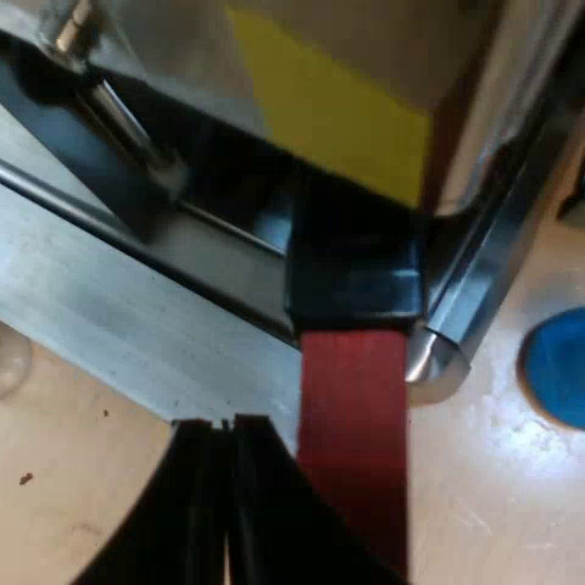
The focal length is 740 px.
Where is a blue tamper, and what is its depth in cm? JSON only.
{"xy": [558, 380], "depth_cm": 30.0}
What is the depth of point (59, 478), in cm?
34.5
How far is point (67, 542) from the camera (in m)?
0.339
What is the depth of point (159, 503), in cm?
8.9
